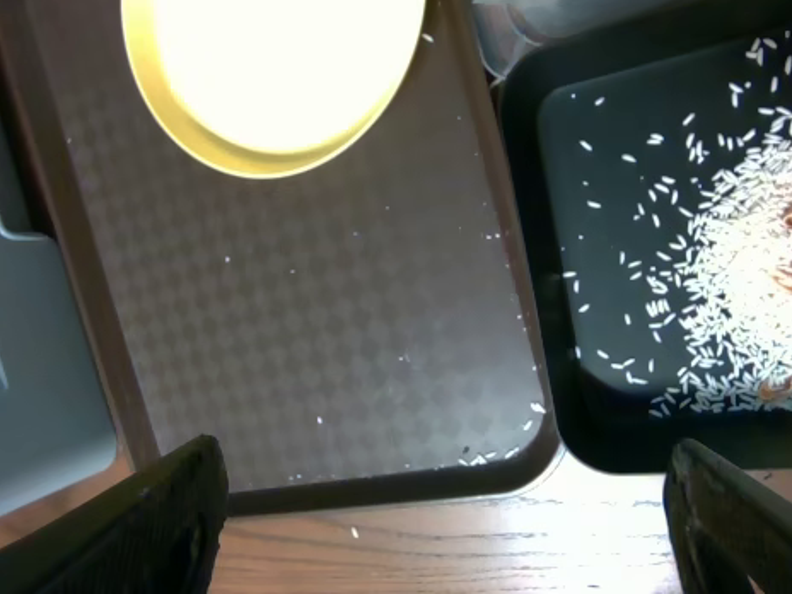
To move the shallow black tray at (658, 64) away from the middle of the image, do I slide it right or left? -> right
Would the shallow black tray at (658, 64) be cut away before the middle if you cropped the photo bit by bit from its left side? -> no
